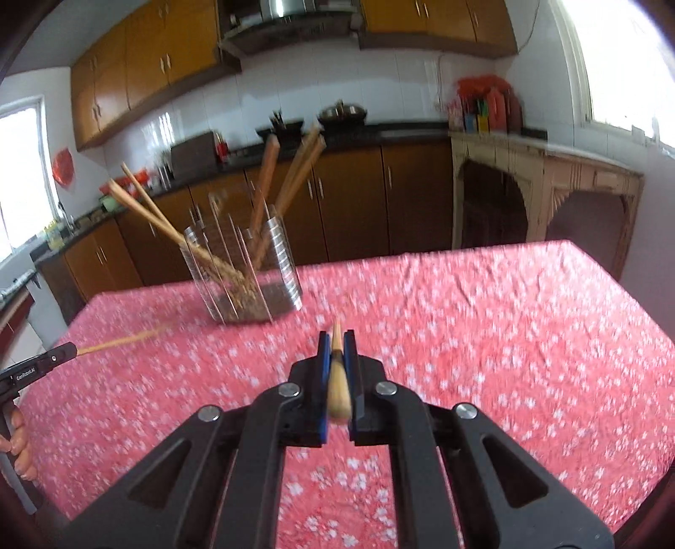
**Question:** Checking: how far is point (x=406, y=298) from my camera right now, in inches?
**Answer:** 13.9 inches.

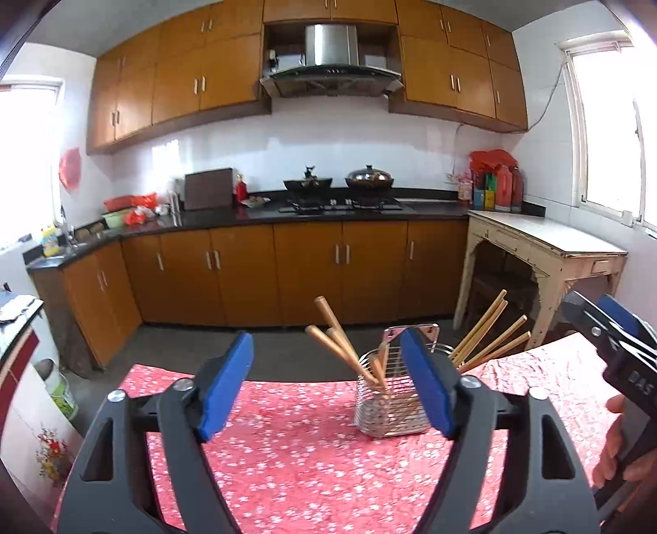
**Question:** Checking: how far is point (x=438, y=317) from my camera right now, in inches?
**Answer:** 66.5 inches.

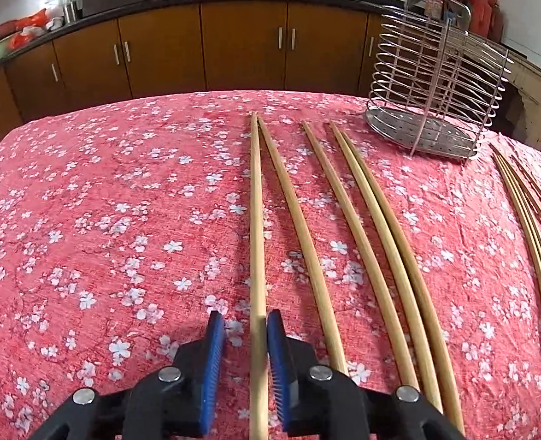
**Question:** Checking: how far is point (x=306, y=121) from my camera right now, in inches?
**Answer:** 10.7 inches.

